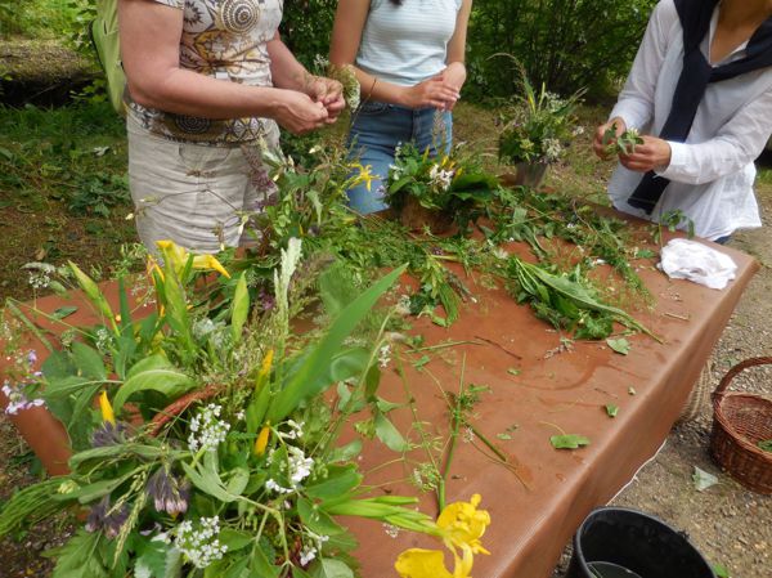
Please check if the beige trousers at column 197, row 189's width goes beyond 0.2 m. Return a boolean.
True
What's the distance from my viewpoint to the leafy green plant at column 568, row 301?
Approx. 1.95 m
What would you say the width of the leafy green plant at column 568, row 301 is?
Approx. 0.15 m
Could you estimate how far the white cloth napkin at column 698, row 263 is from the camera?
Approx. 2.25 m
